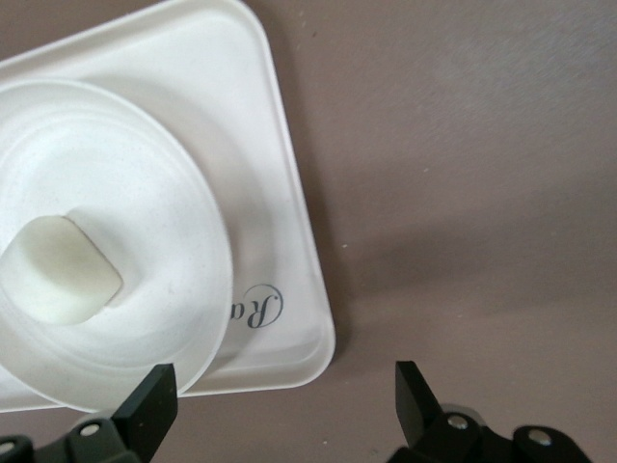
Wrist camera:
(1) Which way, left or right, should the plate at (87,158) be dragged across the image to reach the tray at (189,60)?
Solution: right
(2) To head to the tray at (189,60), should the plate at (87,158) move down or up in the image?
Solution: up
